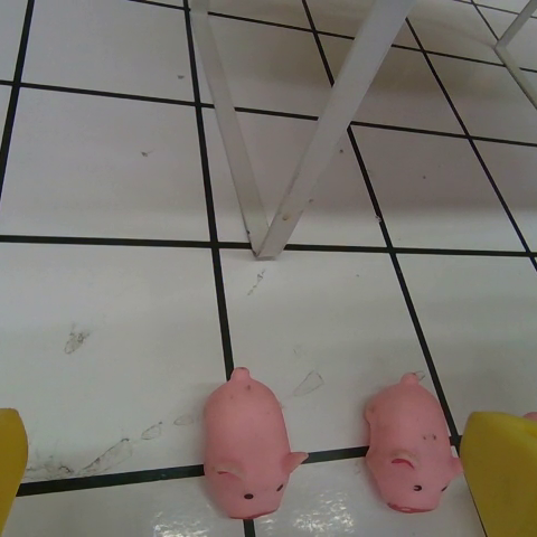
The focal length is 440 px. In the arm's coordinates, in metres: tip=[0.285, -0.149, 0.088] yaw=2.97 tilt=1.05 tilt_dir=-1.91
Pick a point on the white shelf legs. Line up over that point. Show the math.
White shelf legs: at (312, 145)
Where the gripper would land: (182, 481)
Error right in the picture ≈ 0.027 m
Error up in the picture ≈ 0.100 m
Picture right, in the arm's axes = (cos(yaw), sin(yaw)) = (cos(2.97), sin(2.97)) = (-0.985, 0.171)
Picture up, in the arm's axes = (-sin(yaw), cos(yaw)) = (-0.171, -0.985)
Move = error right · picture right + error up · picture up = 0.027 · (-0.985, 0.171) + 0.100 · (-0.171, -0.985) = (-0.044, -0.094) m
Target = tip + move = (0.285, -0.149) + (-0.044, -0.094) = (0.241, -0.243) m
Length of the move = √((-0.044)² + (-0.094)²) = 0.104 m
Lined up already (within 0.02 m)? 0.104 ≥ 0.02, so no
